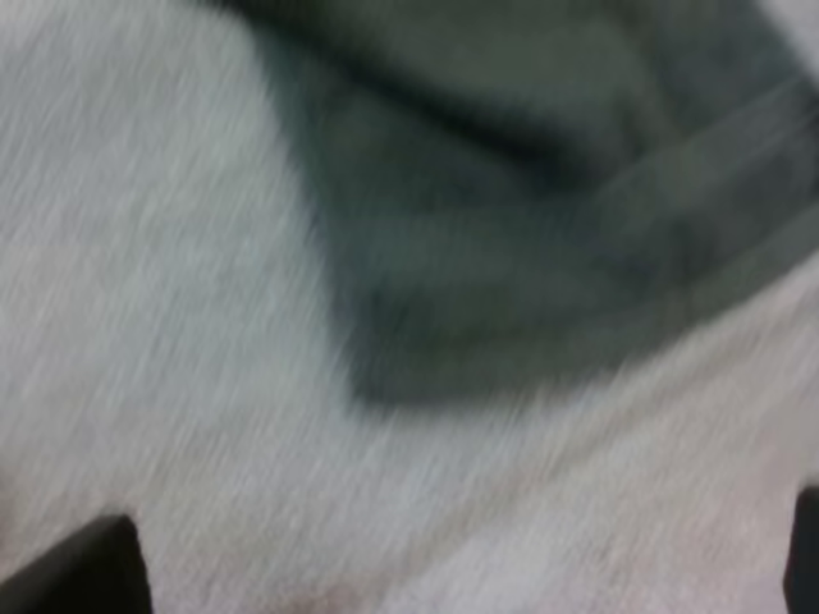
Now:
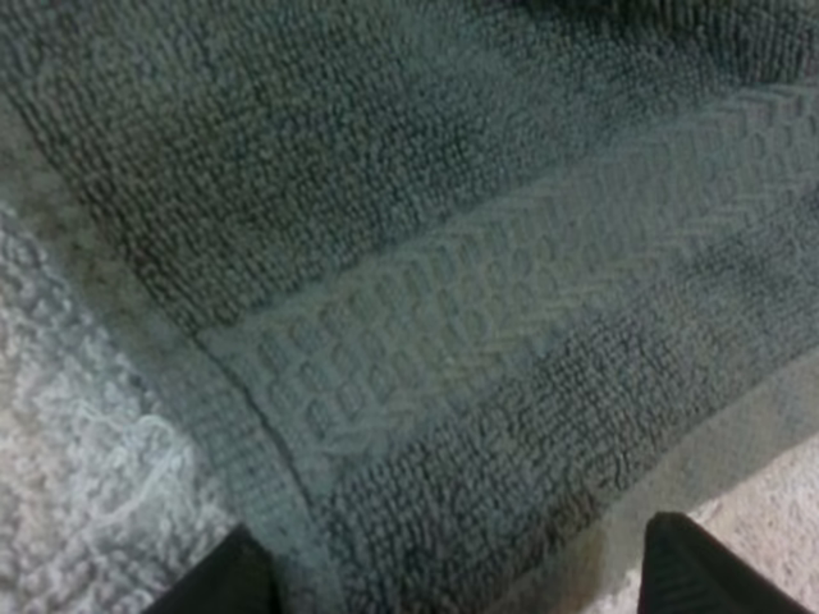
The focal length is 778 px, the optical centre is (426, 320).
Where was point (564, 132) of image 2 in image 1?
[563, 204]
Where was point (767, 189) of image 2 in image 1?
[661, 238]
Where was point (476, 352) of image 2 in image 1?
[515, 272]
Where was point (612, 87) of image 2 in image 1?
[587, 190]
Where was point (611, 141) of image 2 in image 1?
[584, 210]
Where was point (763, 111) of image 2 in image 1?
[661, 206]
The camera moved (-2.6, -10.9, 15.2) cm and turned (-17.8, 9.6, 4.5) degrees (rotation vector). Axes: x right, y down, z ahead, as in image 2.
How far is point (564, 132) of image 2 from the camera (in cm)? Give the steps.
Match in image 1: (563, 204)
Lens distortion: small
Without the rotation = (563, 204) rotated by (17.8, -9.6, -4.5) degrees = (417, -67)
Parallax in y = -67 - 132 = -199 px
Pixels from centre = -67 - 320 = -387 px
Depth = (focal length * move down - pixels from centre * move ahead) / parallax = (778 * (-10.9) - (-387) * 15.2) / (-199) = (-8480.2 - (-5882.4)) / (-199) = -2597.8 / (-199) = 13.1 cm
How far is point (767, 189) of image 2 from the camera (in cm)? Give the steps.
Match in image 1: (661, 238)
Lens distortion: small
Without the rotation = (661, 238) rotated by (17.8, -9.6, -4.5) degrees = (520, -30)
Parallax in x = 520 - 767 = -247 px
Pixels from centre = 520 - 426 = 94 px
Depth = (focal length * move right - pixels from centre * move ahead) / parallax = (778 * (-2.6) - 94 * 15.2) / (-247) = (-2022.8 - 1428.8) / (-247) = -3451.6 / (-247) = 14.0 cm
